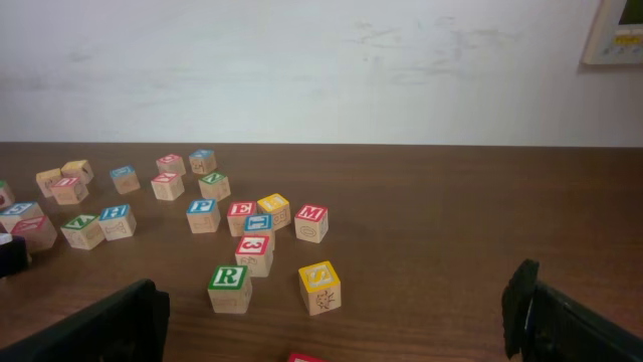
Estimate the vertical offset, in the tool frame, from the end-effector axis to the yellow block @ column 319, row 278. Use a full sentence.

In the end effector's frame, the vertical correction needed to align with the yellow block @ column 319, row 278 is 0.13 m down.

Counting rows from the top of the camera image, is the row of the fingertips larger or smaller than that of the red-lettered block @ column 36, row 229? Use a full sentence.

The row number is larger for the fingertips.

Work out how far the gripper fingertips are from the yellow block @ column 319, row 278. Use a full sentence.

Right now, the yellow block @ column 319, row 278 is 0.20 m from the gripper tips.

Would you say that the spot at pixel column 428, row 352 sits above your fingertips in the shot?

No.

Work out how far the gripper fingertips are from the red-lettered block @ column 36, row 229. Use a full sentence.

Right now, the red-lettered block @ column 36, row 229 is 0.44 m from the gripper tips.

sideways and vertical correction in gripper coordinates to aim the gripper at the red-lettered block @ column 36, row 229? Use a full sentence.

Aligning the claw with the red-lettered block @ column 36, row 229 in the end effector's frame takes 0.33 m to the left and 0.14 m down.

